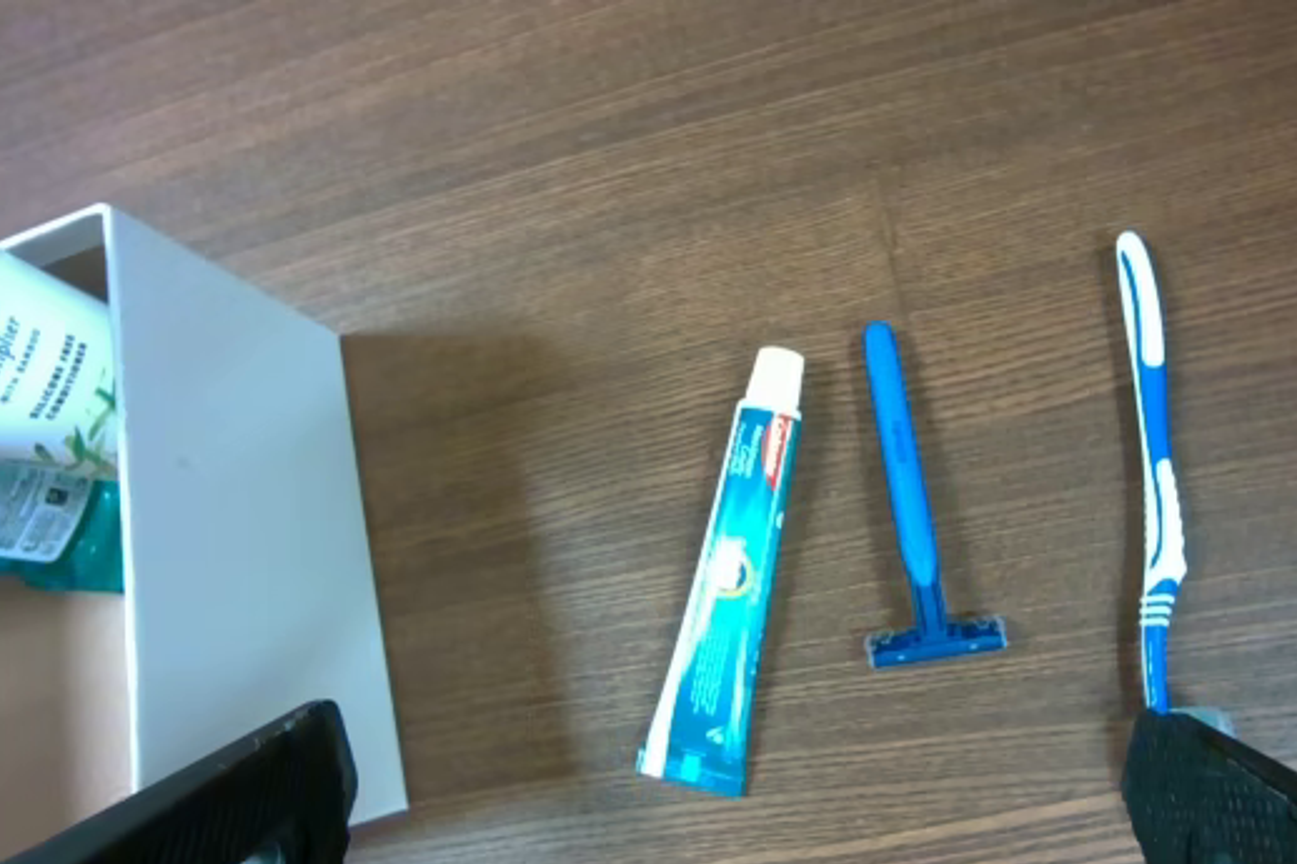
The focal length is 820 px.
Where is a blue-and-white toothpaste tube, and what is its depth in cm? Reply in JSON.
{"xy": [692, 755], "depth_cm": 25.6}
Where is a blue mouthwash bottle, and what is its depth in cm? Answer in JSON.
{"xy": [41, 512], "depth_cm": 26.8}
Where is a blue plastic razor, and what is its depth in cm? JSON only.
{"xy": [942, 637], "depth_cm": 24.7}
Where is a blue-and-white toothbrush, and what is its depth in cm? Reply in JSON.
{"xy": [1143, 299], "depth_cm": 26.4}
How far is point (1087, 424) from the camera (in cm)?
26.8
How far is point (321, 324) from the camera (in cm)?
33.0
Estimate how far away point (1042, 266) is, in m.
0.284
